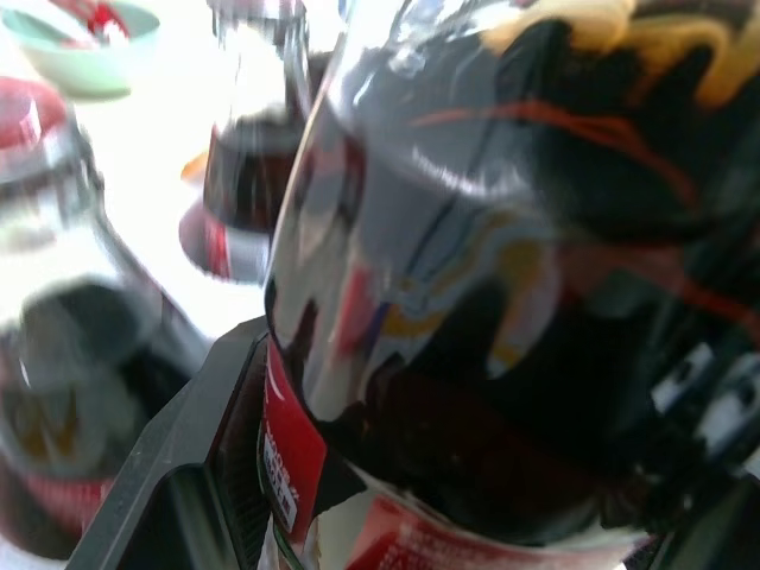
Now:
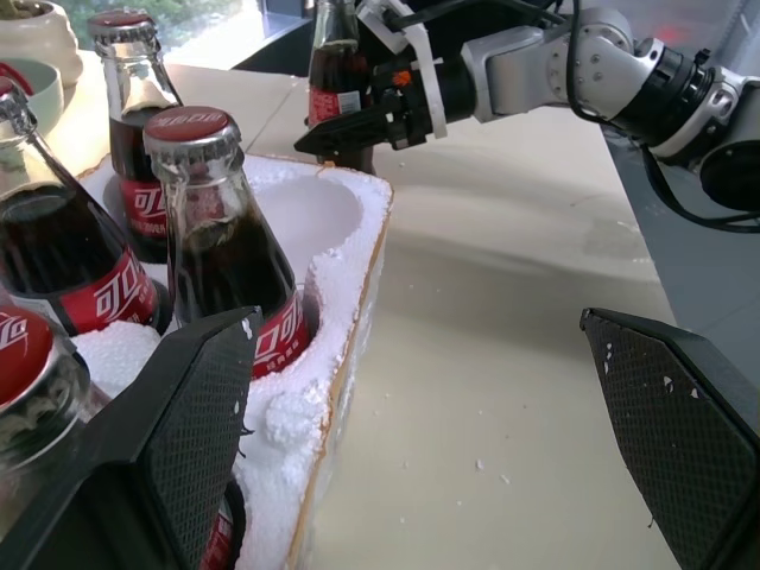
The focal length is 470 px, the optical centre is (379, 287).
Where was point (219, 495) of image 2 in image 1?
on the gripper
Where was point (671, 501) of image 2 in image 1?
on the gripper
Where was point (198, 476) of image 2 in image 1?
on the gripper
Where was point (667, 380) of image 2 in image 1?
on the gripper
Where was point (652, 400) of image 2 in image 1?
on the gripper
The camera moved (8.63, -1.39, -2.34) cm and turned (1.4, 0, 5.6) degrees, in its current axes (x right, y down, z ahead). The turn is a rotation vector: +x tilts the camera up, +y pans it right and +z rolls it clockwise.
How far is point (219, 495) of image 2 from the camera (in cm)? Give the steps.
In image 1: it moves with the camera, so can't triangulate
Depth by eye ≈ 7.7 cm
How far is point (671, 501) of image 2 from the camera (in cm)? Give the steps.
In image 1: it moves with the camera, so can't triangulate
Depth by eye ≈ 7.1 cm
